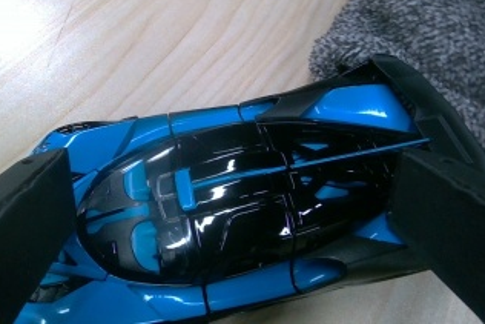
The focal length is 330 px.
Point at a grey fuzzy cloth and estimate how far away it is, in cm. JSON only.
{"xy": [433, 13], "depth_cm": 12.4}
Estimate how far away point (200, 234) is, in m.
0.09
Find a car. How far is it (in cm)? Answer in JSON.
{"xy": [232, 195], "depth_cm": 8.8}
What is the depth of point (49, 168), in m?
0.08
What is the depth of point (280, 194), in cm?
9.0
